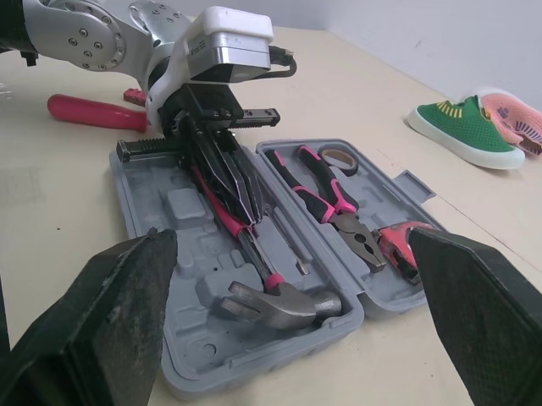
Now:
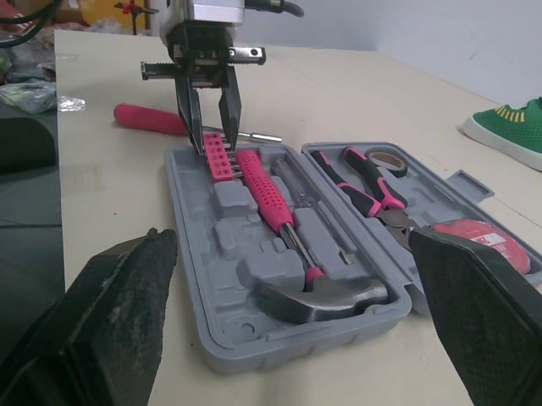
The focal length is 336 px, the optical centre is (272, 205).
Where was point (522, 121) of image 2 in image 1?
[459, 117]
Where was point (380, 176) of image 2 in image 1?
[333, 177]
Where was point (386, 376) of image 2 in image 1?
[341, 384]
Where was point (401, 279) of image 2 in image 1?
[354, 288]
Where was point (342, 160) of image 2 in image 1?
[296, 158]
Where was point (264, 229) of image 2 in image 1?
[222, 239]
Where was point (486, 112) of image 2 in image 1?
[429, 106]
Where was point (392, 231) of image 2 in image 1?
[345, 237]
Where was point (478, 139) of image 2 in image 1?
[421, 131]
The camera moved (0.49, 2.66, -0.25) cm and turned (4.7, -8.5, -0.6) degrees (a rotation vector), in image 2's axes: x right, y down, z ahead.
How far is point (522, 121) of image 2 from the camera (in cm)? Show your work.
Same point in image 1: (459, 117)
Lens distortion: small
With the camera's turn undone = (459, 117) rotated by (-4.7, 8.5, 0.6) degrees = (527, 141)
Shift in y = 141 - 121 = 20 px
Pixels from centre = 141 - 205 = -64 px
Depth = (focal length · move down - pixels from centre · move ahead) / shift = (336 · 2.66 - (-64) · (-0.25)) / 20 = (893.76 - 16) / 20 = 877.76 / 20 = 43.9 cm
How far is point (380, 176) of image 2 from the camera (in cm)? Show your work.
Same point in image 1: (333, 177)
Lens distortion: small
With the camera's turn undone = (333, 177) rotated by (-4.7, 8.5, 0.6) degrees = (386, 205)
Shift in y = 205 - 176 = 29 px
Pixels from centre = 205 - 205 = 0 px
Depth = (focal length · move down - pixels from centre · move ahead) / shift = (336 · 2.66 - 0 · (-0.25)) / 29 = (893.76 - 0) / 29 = 893.76 / 29 = 30.8 cm
